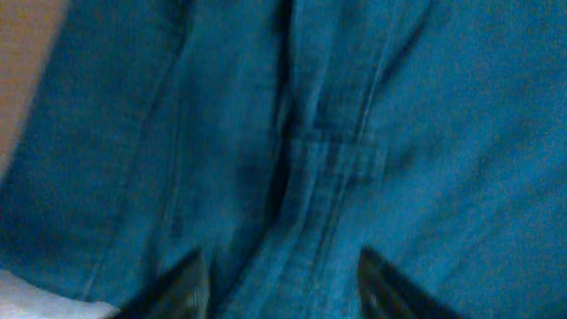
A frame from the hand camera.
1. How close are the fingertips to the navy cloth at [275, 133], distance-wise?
Approximately 2.2 in.
